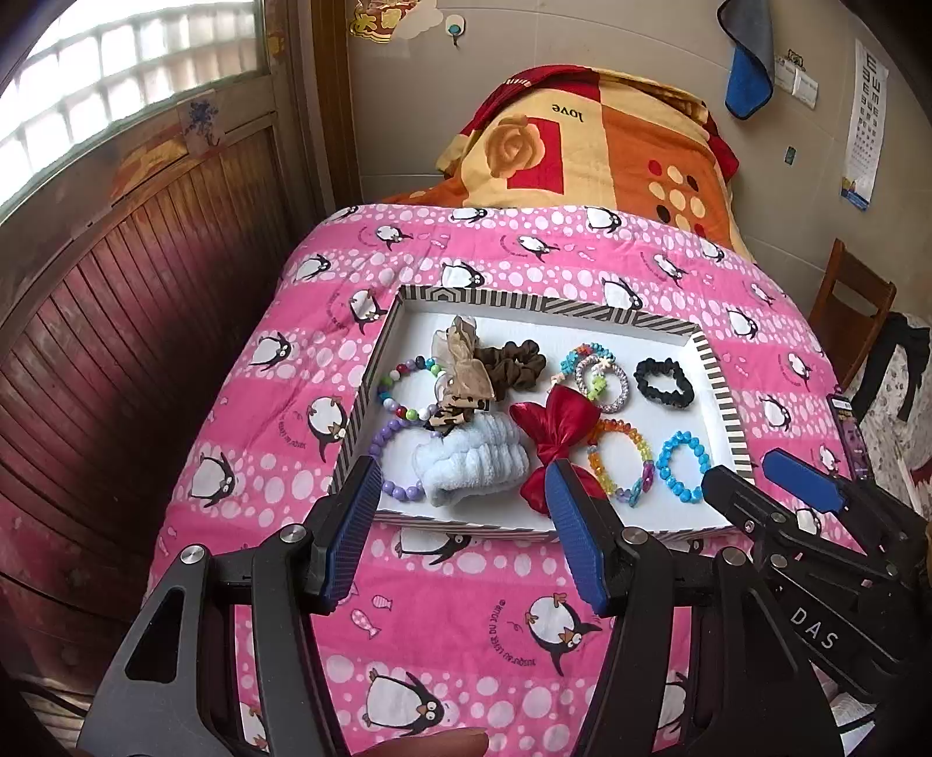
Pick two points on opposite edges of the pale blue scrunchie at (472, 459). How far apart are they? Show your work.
True size ≈ 7.7 cm
Edge pixels: (415, 474), (522, 443)
Size in the image = √((522 - 415)² + (474 - 443)²) = 111 px
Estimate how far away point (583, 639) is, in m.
0.186
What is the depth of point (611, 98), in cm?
45.7
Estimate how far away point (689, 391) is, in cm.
30.3
